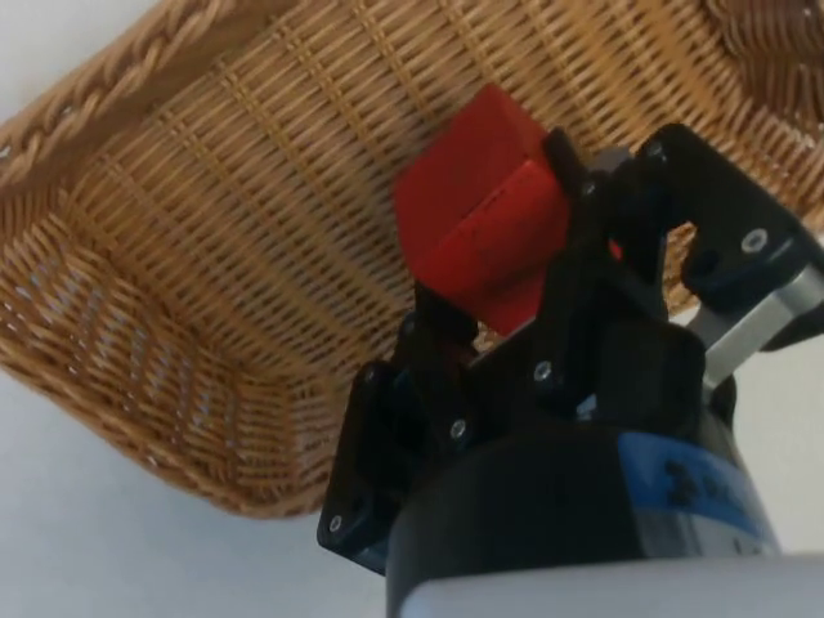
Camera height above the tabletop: 11.3 inches
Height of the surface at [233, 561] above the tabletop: 0.0 inches
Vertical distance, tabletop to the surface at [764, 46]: 1.0 inches
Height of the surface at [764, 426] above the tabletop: 0.0 inches
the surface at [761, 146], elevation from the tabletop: 0.7 inches
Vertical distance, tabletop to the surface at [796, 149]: 1.3 inches
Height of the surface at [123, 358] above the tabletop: 1.4 inches
